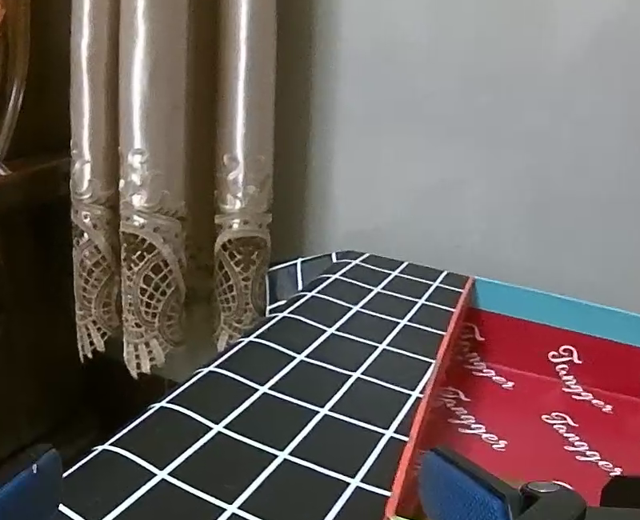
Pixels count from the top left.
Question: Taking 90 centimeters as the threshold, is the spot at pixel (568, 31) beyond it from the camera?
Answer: nope

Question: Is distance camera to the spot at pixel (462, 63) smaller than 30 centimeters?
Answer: nope

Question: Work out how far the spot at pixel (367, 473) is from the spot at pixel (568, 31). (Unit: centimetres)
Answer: 43.9 centimeters

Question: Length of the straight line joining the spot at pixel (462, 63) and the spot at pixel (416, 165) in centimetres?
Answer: 11.4 centimeters

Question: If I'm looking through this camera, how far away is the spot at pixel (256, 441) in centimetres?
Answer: 28.9 centimeters

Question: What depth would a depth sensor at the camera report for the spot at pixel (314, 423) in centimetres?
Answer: 30.9 centimeters

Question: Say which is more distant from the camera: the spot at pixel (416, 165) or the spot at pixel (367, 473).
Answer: the spot at pixel (416, 165)

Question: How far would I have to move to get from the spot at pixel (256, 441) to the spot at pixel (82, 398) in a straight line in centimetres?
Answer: 44.0 centimeters

